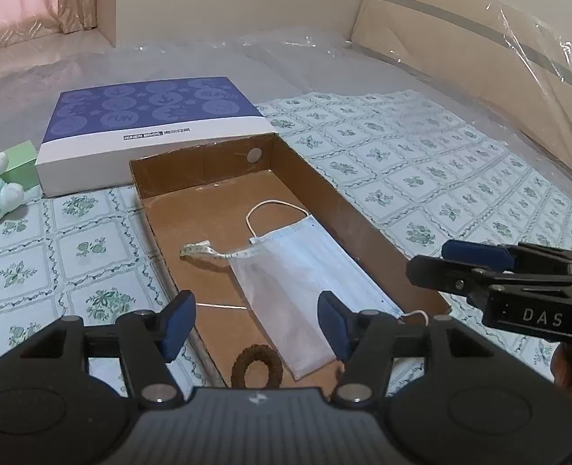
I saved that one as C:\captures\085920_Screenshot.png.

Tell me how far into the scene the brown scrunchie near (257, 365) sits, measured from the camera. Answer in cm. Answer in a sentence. I'd say 28.2cm.
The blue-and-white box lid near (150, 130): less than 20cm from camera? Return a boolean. False
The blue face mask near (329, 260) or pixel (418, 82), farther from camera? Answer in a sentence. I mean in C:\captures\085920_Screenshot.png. Pixel (418, 82) is more distant.
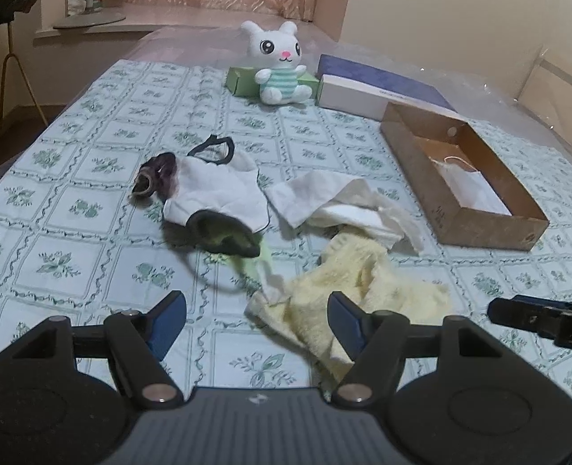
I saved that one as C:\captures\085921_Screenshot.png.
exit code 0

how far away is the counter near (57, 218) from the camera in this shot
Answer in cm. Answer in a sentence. The depth is 30.9cm.
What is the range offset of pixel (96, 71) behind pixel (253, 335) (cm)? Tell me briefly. Estimated 98.7cm.
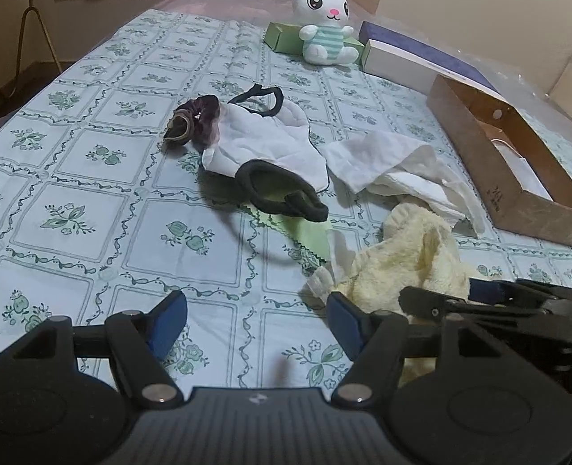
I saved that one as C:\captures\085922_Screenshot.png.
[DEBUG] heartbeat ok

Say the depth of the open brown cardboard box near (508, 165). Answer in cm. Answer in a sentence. It's about 34.6cm away.
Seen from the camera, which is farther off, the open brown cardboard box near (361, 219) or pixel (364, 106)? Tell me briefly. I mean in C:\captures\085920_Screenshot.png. pixel (364, 106)
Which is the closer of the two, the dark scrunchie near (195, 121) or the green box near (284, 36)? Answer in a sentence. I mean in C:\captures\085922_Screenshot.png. I'd say the dark scrunchie.
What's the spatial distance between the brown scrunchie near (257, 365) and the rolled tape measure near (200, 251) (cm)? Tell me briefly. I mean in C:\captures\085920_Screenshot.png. Close to 14.4cm.
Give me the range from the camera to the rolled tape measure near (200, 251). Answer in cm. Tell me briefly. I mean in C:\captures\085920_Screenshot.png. 36.0cm from the camera.
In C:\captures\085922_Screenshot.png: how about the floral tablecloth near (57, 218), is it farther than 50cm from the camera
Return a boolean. False
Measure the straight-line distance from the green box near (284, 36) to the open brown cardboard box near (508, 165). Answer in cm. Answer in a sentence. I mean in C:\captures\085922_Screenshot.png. I get 44.5cm.
